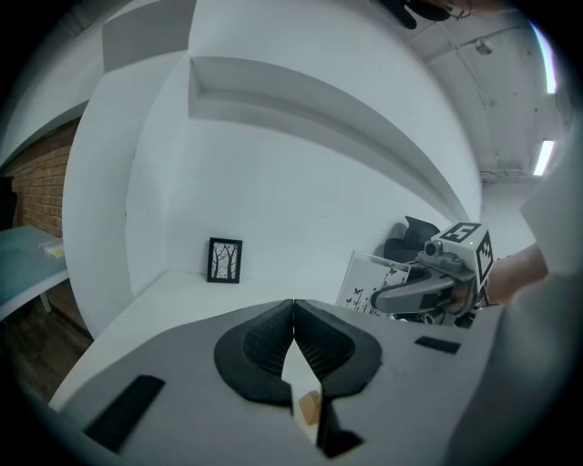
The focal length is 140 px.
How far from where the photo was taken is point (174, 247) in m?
0.403

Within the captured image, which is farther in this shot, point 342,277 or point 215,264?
point 342,277

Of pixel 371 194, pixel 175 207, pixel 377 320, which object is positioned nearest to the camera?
pixel 377 320

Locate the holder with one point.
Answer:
[309, 408]

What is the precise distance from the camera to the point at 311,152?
50.1 cm

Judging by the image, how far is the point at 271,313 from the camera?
0.276 feet

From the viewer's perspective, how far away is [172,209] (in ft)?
1.267

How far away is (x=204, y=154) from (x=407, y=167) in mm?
1098

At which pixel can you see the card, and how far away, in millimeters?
[376,281], 137 millimeters

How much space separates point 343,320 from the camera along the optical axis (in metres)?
0.071

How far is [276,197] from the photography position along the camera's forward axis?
49.0 cm

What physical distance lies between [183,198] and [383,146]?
95.5cm

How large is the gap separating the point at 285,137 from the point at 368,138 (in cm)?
43.9

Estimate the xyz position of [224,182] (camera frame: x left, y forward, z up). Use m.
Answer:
(0.236, 0.430, 0.168)

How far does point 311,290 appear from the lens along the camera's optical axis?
50.4 cm

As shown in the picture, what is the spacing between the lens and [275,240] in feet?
1.681

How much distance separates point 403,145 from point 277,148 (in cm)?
63.3

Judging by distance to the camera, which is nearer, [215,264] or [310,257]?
[215,264]

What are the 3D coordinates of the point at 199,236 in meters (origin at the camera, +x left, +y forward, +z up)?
(0.332, 0.428, -0.018)
